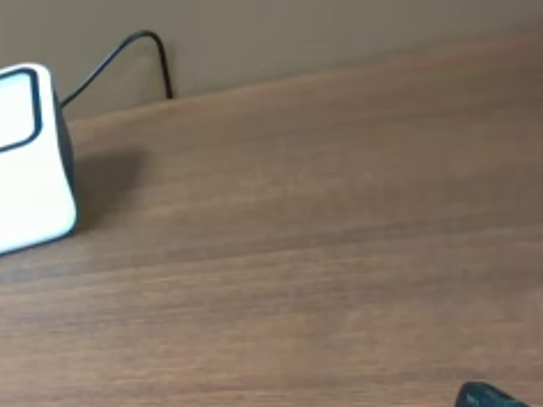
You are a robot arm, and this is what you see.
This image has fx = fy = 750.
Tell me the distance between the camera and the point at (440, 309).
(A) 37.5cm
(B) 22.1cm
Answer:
(A) 37.5cm
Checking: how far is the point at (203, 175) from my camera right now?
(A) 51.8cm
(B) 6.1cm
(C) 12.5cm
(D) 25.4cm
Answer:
(A) 51.8cm
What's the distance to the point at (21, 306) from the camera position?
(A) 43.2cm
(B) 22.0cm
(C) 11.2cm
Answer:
(A) 43.2cm
